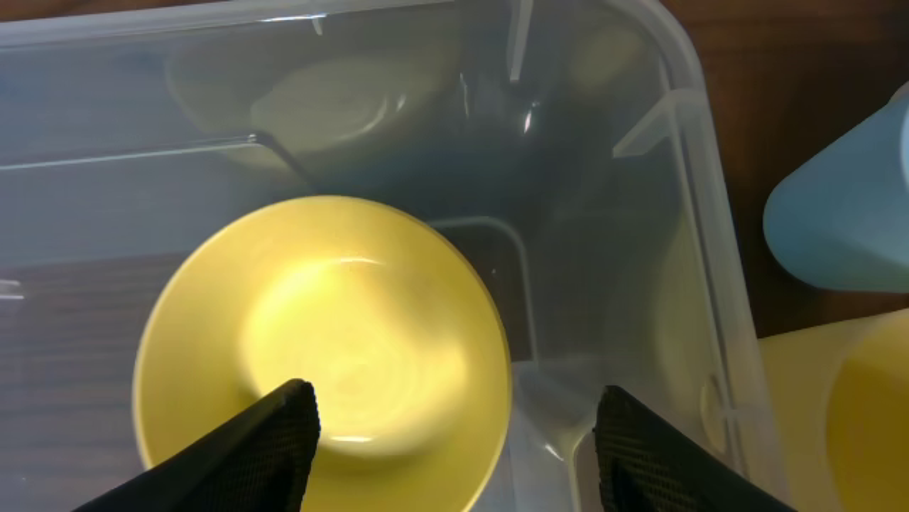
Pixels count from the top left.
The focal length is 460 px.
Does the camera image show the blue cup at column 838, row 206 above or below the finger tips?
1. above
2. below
1
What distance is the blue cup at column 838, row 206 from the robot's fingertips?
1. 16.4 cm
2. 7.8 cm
1
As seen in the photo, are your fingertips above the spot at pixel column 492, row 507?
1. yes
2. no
1
